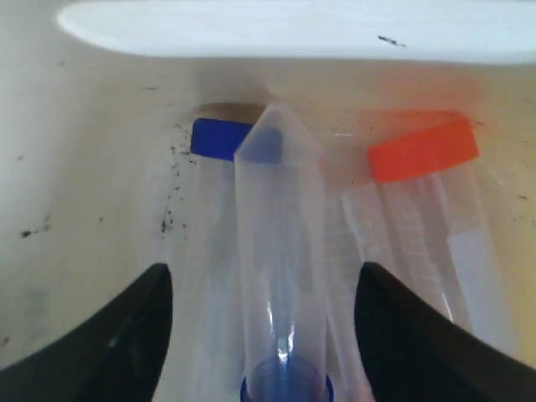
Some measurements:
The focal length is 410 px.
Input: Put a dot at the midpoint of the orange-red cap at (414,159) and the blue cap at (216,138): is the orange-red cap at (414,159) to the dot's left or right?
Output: Right.
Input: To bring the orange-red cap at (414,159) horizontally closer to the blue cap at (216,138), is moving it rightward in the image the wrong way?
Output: Yes.
